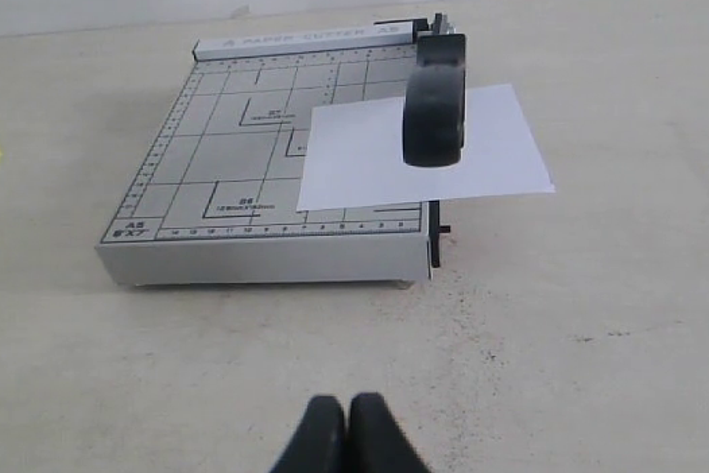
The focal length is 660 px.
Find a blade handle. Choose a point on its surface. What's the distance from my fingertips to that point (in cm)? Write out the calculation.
Where the fingertips would meet: pixel (346, 439), depth ≈ 12.0 cm
Blade handle: pixel (434, 97), depth ≈ 20.0 cm
Forward = object depth - fingertip depth = 20.0 - 12.0 = 8.0 cm
Right of the fingertips ≈ 2.6 cm
Down from the fingertips ≈ -8.2 cm
Total distance = sqrt(forward^2 + right^2 + down^2) = sqrt(8.0^2 + 2.6^2 + (-8.2)^2) = 11.7 cm
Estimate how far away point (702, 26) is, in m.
0.508
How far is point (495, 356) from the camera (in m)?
0.314
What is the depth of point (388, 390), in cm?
30.9
